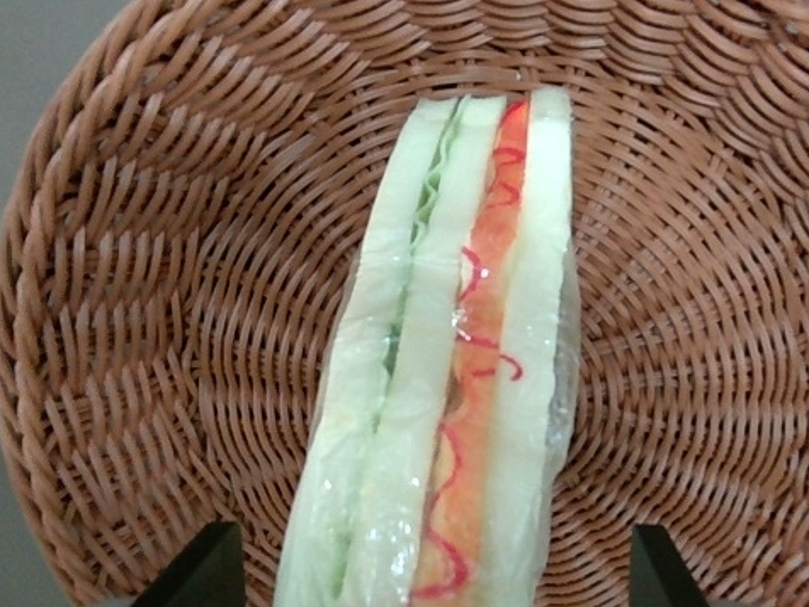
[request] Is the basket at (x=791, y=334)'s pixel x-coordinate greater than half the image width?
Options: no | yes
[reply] yes
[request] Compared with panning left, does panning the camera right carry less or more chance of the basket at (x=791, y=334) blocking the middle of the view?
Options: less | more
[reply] more
